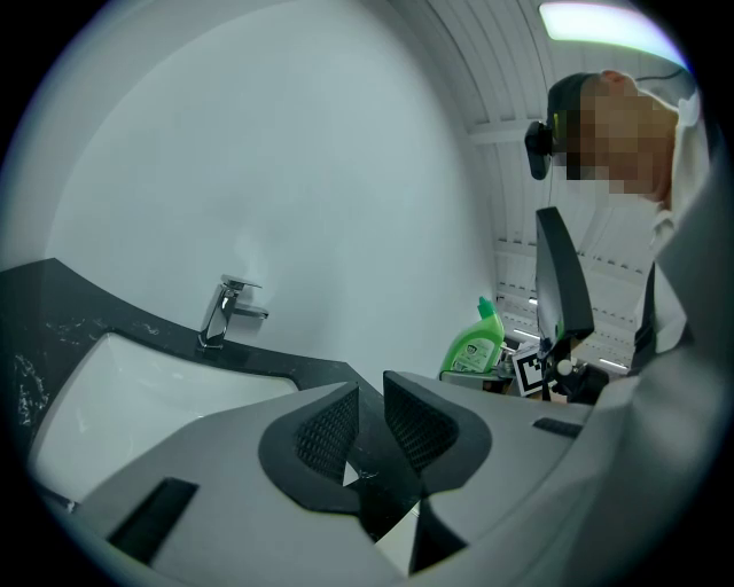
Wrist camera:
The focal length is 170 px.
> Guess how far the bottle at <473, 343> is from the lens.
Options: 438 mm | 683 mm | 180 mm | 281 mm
281 mm
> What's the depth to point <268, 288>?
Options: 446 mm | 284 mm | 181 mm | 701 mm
446 mm
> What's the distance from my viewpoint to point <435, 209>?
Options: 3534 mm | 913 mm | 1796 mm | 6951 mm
913 mm
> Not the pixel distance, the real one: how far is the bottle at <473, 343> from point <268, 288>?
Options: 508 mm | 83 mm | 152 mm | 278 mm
508 mm
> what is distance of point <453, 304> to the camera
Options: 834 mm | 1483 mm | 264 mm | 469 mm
1483 mm
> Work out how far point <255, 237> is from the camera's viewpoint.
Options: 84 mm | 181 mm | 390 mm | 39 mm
390 mm
